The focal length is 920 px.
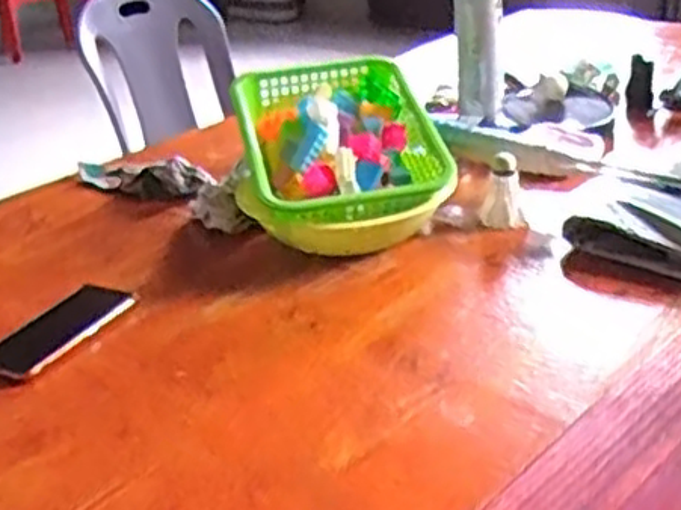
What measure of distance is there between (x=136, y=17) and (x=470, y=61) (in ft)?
3.389

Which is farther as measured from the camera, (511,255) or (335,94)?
(335,94)

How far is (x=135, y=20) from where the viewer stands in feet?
6.766

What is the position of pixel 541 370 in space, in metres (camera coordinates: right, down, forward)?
(0.176, 0.101, 0.804)

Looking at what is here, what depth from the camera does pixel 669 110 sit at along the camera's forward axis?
1.418m

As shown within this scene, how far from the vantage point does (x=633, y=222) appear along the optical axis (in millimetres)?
980

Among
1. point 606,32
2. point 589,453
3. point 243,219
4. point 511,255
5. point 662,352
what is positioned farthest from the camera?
point 606,32

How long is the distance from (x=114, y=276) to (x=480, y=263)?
0.426 m

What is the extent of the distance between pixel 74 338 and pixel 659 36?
4.430ft

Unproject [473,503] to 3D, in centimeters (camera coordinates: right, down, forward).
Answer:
(9.5, 17.7, 65.7)

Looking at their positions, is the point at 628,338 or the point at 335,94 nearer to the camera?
the point at 628,338

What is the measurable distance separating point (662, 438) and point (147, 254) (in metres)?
0.665

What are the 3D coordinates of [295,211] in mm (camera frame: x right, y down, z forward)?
(-49, -47, 1004)

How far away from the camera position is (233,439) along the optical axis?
0.750 meters

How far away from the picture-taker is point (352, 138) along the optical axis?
1.096 m

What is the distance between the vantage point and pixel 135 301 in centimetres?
99.1

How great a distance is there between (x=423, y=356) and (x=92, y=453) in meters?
0.299

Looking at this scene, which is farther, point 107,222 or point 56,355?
point 107,222

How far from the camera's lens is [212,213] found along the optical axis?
45.44 inches

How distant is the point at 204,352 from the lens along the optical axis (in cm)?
88.0

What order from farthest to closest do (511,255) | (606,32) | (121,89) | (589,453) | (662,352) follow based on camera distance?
1. (121,89)
2. (606,32)
3. (511,255)
4. (662,352)
5. (589,453)

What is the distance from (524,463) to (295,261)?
1.467 feet

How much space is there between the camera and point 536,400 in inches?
30.19
